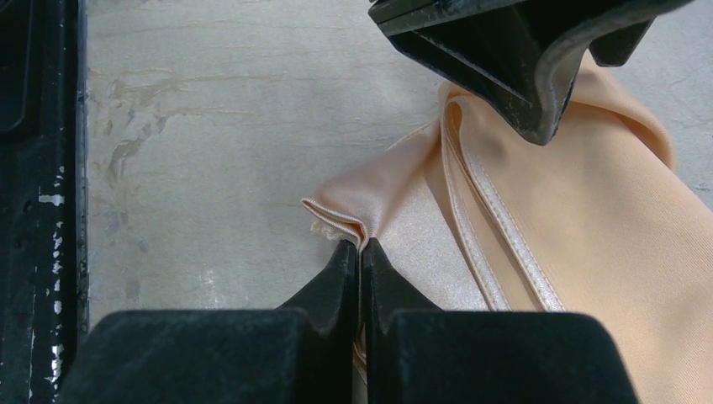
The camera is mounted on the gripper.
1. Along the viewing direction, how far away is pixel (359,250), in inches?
Around 5.1 in.
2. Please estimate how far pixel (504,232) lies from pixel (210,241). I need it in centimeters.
Around 12.8 cm.
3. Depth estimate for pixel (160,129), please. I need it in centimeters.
Around 18.7 cm.
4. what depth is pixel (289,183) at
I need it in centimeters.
Around 17.3 cm.
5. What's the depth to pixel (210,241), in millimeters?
Around 161 mm.
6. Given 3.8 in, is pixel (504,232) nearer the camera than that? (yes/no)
No.
